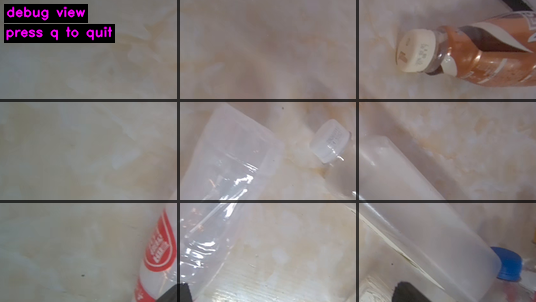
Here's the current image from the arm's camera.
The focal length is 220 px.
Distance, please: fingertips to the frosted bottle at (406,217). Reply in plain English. Roughly 12.6 cm.
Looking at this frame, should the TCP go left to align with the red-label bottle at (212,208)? Yes.
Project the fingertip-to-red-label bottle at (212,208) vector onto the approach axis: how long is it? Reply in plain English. It's 5.7 cm.
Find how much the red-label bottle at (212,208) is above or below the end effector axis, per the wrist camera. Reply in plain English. Around 0.5 cm up, I think.
